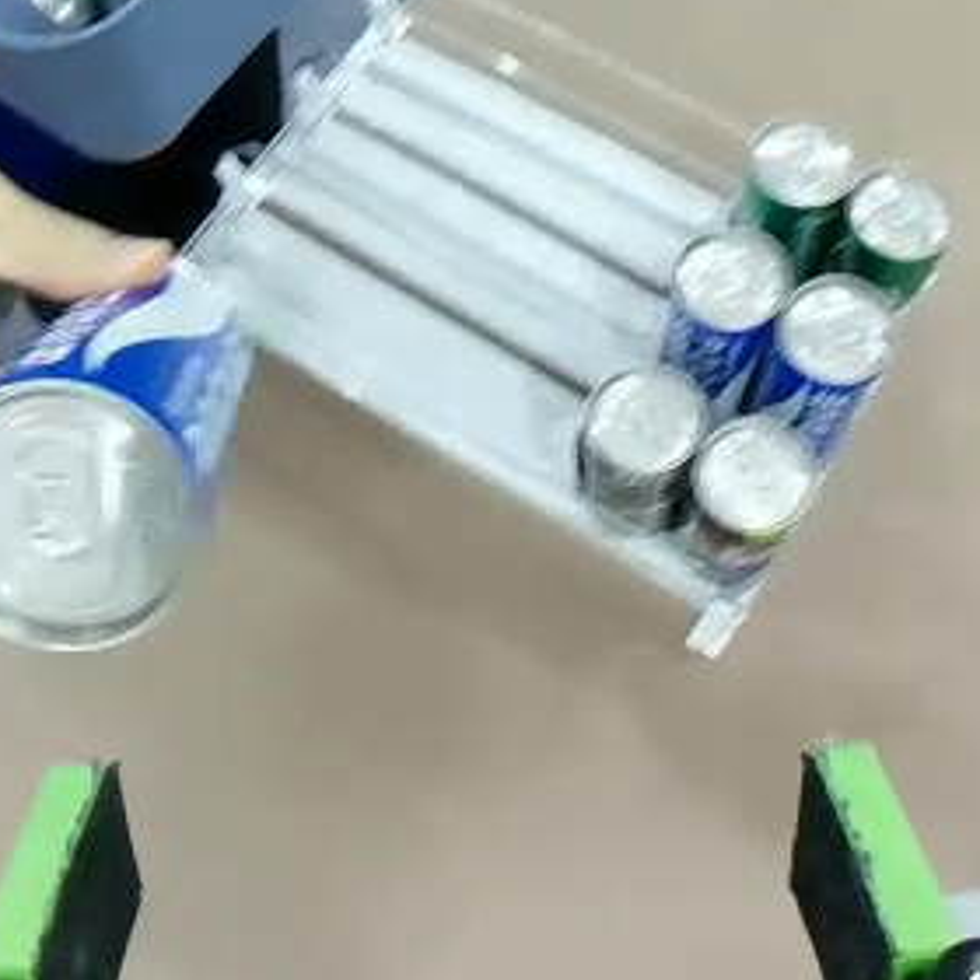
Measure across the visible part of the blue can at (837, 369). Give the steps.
Real size ≈ 4.8 cm
Edges: (778, 333), (870, 389)
Size in pixels = √((870 - 778)² + (389 - 333)²) = 108 px
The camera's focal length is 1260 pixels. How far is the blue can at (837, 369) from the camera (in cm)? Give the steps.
Depth = focal length × real size / size in pixels = 1260 × 4.8 / 108 = 56.0 cm
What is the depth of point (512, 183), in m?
0.731
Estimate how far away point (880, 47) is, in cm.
76.4
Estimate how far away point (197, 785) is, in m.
0.616
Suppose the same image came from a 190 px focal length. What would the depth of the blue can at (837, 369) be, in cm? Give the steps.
Depth = focal length × real size / size in pixels = 190 × 4.8 / 108 = 8.4 cm
